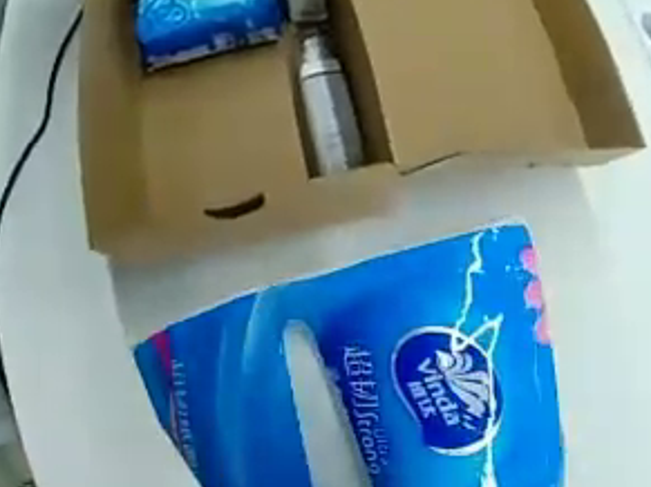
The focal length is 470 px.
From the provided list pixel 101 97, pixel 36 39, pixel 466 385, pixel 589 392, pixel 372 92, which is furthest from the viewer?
pixel 36 39

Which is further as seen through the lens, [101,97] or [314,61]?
[314,61]

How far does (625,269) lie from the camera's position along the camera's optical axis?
28.5cm

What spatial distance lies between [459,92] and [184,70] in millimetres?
195

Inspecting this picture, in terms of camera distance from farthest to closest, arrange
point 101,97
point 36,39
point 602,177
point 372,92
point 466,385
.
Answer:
point 36,39, point 602,177, point 101,97, point 372,92, point 466,385

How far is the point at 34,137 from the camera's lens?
310 mm

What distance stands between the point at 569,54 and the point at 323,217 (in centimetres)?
19.6

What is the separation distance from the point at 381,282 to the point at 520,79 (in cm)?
23.2

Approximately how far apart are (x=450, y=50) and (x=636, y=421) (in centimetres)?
28.0

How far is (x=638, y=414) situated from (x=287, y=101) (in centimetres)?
33.1

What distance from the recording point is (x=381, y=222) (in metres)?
0.294

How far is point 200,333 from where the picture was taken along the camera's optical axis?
88 mm

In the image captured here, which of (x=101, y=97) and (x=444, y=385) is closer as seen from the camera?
(x=444, y=385)

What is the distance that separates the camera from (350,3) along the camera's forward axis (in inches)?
9.01

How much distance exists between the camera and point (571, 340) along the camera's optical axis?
0.910 ft

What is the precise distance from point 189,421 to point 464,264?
0.060 m

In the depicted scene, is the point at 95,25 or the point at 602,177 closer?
the point at 95,25

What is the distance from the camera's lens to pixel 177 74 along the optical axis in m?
0.314

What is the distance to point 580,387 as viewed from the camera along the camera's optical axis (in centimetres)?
27.1

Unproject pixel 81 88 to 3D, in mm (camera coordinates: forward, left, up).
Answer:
(220, 132, 86)

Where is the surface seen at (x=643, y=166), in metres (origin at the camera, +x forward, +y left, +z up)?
(0.299, -0.239, 0.066)

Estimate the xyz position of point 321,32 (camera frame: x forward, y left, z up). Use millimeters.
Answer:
(301, 6, 145)

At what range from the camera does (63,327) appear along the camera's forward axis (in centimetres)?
28.7
